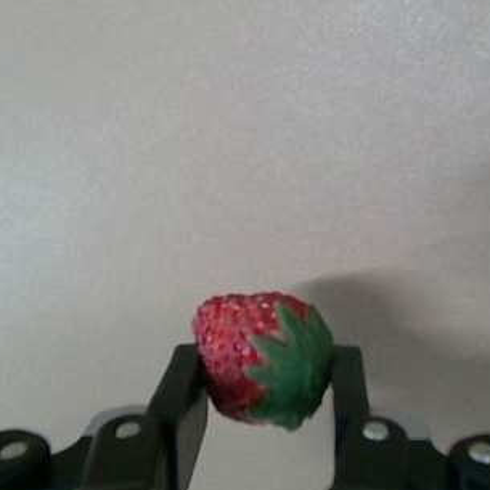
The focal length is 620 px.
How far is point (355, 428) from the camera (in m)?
0.117
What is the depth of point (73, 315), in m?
0.234
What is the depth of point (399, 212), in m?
0.173
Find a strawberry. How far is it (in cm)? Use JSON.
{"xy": [264, 343], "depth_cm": 14.3}
